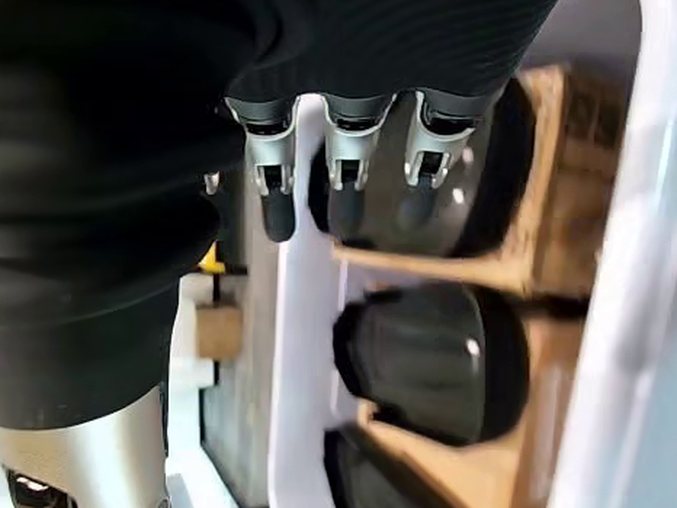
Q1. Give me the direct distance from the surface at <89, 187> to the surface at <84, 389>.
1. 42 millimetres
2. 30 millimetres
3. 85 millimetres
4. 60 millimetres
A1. 2. 30 millimetres

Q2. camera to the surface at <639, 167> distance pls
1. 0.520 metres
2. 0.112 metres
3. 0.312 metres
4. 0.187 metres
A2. 4. 0.187 metres

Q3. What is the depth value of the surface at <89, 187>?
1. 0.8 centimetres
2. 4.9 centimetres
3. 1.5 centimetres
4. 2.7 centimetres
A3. 2. 4.9 centimetres

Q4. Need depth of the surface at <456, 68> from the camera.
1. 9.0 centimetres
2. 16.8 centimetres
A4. 1. 9.0 centimetres

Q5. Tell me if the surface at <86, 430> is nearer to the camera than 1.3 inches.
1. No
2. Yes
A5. 1. No

